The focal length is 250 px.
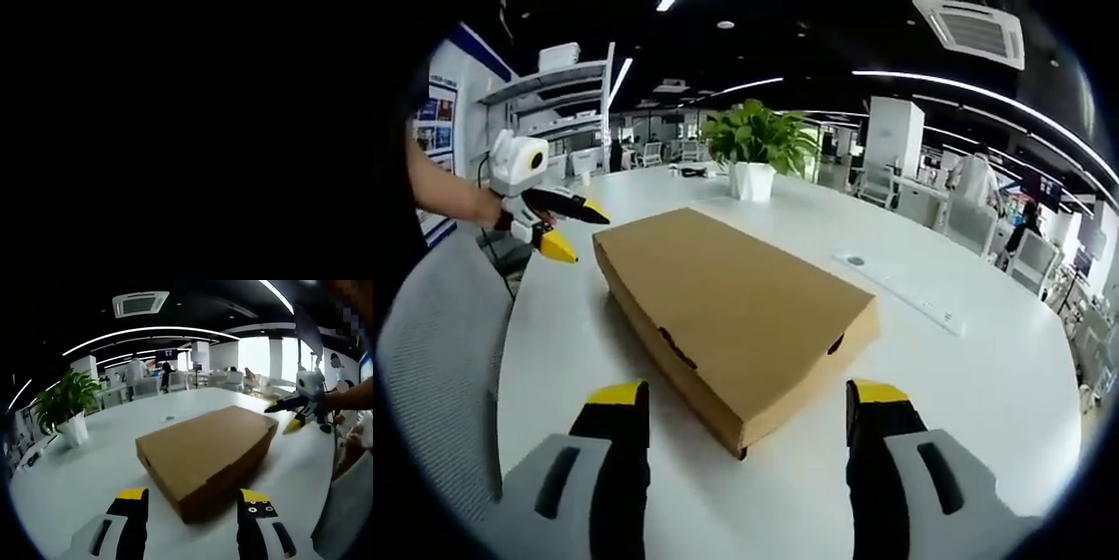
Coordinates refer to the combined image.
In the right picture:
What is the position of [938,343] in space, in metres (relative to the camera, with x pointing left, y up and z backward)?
(-0.268, -0.094, -0.258)

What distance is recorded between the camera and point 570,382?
0.617 feet

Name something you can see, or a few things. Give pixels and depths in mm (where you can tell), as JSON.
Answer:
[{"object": "closed brown cardboard shoe box", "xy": [723, 306], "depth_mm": 170}, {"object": "potted green plant", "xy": [748, 146], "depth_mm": 648}, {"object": "white round table", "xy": [956, 385]}]

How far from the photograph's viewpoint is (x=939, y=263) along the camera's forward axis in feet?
1.59

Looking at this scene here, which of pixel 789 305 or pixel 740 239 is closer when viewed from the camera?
pixel 789 305

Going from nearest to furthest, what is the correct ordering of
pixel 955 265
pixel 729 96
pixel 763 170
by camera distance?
pixel 955 265, pixel 763 170, pixel 729 96

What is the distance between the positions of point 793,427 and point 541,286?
434 millimetres

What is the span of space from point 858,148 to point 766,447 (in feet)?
21.34

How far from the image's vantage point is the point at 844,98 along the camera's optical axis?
4565mm

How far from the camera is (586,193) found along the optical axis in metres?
0.91

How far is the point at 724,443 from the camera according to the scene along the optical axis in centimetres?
16.3

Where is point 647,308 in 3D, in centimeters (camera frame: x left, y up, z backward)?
(7.2, -2.3, -16.6)

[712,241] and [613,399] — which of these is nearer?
[613,399]

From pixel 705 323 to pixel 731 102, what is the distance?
24.902ft

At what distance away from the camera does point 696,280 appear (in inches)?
7.76

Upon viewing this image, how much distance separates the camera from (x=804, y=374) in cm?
12.6

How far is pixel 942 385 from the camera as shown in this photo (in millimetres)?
200

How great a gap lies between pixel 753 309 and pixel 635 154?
611.2 cm
